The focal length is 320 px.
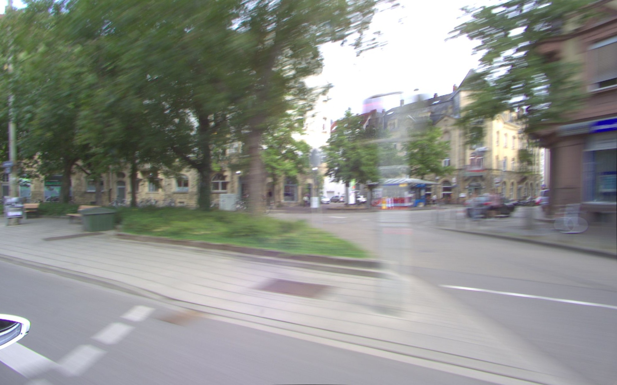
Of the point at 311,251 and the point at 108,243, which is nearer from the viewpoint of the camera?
the point at 311,251

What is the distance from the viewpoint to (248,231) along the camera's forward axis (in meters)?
7.88

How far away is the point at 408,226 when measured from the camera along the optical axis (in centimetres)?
1517

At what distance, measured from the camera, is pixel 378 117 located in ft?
13.4

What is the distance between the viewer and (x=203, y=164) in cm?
1488

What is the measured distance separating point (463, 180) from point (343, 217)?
117 ft

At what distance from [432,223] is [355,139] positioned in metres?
16.2

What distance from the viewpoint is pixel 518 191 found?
56.3 meters

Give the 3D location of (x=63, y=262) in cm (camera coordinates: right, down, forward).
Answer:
(-550, 139, 706)

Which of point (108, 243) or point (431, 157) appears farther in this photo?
point (431, 157)

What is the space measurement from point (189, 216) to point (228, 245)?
2.86 meters

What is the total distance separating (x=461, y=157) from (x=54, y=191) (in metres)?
54.4

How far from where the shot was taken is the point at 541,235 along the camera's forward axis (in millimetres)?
10921

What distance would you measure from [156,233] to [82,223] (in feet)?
24.6

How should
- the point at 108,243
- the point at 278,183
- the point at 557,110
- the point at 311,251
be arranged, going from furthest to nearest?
the point at 278,183
the point at 557,110
the point at 108,243
the point at 311,251

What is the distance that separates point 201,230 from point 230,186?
2669 centimetres

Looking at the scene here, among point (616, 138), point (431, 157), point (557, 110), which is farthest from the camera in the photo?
point (431, 157)

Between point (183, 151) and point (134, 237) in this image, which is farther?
point (183, 151)

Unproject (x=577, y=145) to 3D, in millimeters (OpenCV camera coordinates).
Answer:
(11779, -2221, 13828)

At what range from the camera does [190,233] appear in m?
8.89

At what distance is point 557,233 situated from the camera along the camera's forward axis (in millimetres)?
11489

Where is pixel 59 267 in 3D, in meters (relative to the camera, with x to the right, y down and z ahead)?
(-5.26, 1.41, 6.66)

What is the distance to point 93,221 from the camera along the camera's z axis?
1185 centimetres
